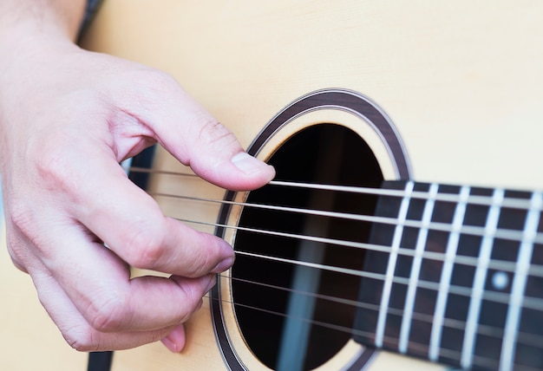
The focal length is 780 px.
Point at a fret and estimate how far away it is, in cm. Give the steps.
Location: (480, 281)
Edges: (464, 367), (497, 189)
Size in the image = √((497 − 464)² + (367 − 189)²) = 181 px
Real size ≈ 5.6 cm
Depth = focal length × real size / size in the image = 780 × 5.6 / 181 = 24.1 cm
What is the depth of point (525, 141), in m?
0.248
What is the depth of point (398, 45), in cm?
28.1
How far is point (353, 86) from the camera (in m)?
0.290
